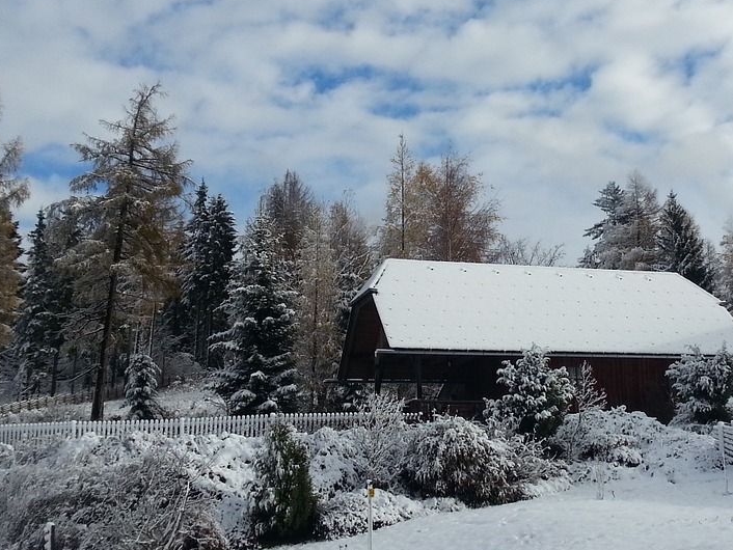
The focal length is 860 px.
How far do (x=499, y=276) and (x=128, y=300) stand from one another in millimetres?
12804

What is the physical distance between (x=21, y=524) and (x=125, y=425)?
4916 mm

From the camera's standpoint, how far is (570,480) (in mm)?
20192

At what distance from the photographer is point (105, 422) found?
72.6 ft

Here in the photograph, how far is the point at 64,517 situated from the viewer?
54.4 feet

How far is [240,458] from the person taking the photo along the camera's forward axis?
64.2 feet

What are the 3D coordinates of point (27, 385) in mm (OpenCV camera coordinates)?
(-19437, 6277, 52831)

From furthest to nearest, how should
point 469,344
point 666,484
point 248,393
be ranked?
point 248,393, point 469,344, point 666,484

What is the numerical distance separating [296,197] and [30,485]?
38.8m

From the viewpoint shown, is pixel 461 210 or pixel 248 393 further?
pixel 461 210

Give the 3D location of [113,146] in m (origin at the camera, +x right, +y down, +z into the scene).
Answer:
(-8.41, -4.34, 29.66)

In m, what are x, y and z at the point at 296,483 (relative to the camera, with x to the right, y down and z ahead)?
(-1.32, 4.03, 17.37)

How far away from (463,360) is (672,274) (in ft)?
35.2

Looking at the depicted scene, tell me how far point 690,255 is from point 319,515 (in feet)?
114

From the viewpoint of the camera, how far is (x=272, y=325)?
31448mm

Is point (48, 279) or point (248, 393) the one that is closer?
point (248, 393)

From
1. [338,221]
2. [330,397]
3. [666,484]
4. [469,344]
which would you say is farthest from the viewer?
[338,221]

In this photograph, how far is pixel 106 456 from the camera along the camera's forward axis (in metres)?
18.8

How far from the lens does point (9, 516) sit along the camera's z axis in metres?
17.3

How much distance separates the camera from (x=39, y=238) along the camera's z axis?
5124 cm

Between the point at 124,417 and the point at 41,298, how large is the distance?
2071cm

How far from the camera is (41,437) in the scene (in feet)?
69.5

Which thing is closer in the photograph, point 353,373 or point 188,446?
point 188,446
